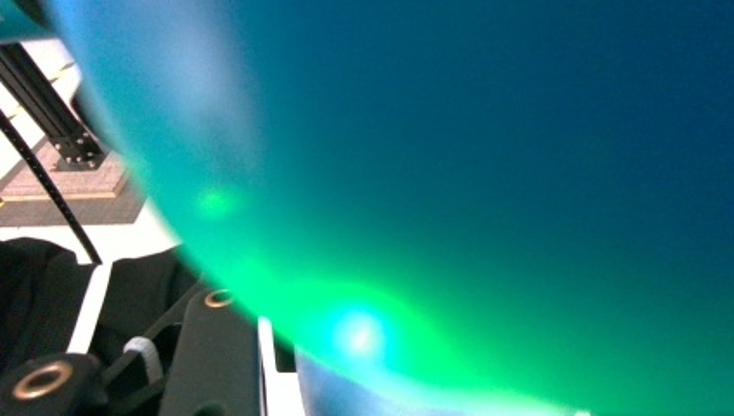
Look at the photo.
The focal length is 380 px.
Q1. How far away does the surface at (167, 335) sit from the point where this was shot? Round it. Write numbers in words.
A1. Three inches.

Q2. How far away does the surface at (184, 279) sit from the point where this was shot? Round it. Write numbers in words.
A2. Fourteen inches.

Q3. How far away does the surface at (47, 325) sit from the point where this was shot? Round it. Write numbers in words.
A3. Eleven inches.

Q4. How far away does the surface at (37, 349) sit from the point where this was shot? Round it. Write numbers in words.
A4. Eleven inches.

